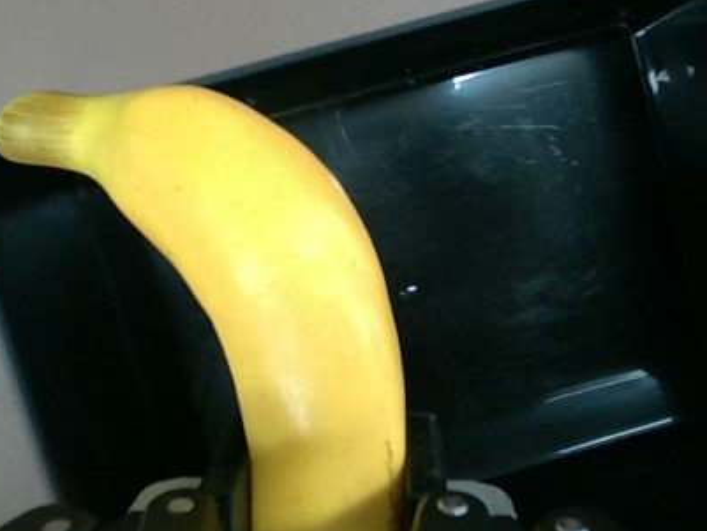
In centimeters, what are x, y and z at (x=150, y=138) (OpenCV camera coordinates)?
(-4.3, -2.7, 14.4)

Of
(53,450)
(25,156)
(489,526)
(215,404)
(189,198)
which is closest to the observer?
(489,526)

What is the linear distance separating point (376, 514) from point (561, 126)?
26.5 cm

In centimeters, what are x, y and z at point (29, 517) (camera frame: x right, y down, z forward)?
(-5.3, 4.1, 11.6)

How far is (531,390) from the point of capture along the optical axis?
370 millimetres

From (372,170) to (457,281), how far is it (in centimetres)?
7.3

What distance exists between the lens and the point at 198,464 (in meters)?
0.375

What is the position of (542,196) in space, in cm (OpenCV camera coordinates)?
(9.9, -3.6, 35.4)

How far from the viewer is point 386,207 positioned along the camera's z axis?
35.4cm

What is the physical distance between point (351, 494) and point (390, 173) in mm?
236

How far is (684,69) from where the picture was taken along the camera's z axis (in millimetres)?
311

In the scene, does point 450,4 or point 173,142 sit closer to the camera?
point 173,142

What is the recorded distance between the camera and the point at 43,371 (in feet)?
0.940

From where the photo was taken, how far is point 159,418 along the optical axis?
1.214 feet

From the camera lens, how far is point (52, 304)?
0.304m

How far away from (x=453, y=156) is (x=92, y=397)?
8.23 inches

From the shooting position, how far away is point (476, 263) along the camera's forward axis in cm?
35.9

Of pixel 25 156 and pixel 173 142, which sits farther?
pixel 25 156

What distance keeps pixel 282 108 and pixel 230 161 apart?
206mm

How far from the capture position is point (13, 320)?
0.899 ft

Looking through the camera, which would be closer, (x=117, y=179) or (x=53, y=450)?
(x=117, y=179)

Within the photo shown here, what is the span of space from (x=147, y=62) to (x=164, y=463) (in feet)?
0.684

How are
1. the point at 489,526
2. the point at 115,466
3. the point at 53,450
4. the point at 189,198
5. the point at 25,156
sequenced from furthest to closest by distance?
1. the point at 115,466
2. the point at 53,450
3. the point at 25,156
4. the point at 189,198
5. the point at 489,526
